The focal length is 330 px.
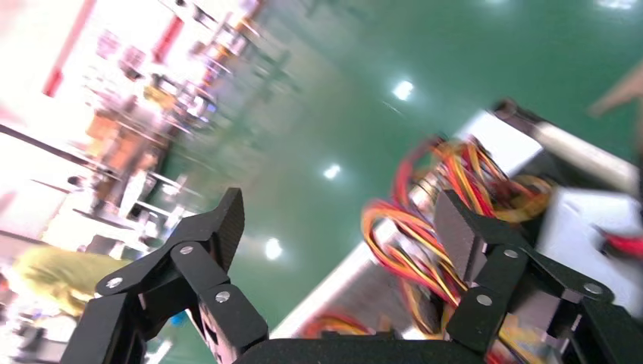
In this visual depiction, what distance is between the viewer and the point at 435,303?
0.348 meters

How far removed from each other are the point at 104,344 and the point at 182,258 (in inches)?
1.32

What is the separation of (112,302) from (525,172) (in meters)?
0.343

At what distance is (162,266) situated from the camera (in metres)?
0.108

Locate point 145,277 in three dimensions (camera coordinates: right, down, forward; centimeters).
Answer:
(-5.4, 2.8, 10.0)

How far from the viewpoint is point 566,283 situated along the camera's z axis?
0.316ft

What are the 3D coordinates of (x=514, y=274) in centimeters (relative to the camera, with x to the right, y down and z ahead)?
(5.8, 2.7, 9.9)

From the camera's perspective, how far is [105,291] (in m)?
0.092

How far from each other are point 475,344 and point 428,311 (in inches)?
12.10

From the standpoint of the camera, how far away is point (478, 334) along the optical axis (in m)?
0.077

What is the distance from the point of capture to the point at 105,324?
81 millimetres

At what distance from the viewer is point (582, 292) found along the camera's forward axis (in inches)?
3.65

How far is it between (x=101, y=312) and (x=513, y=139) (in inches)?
14.35

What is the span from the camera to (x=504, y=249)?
11.1 centimetres

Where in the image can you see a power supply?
(584, 219)
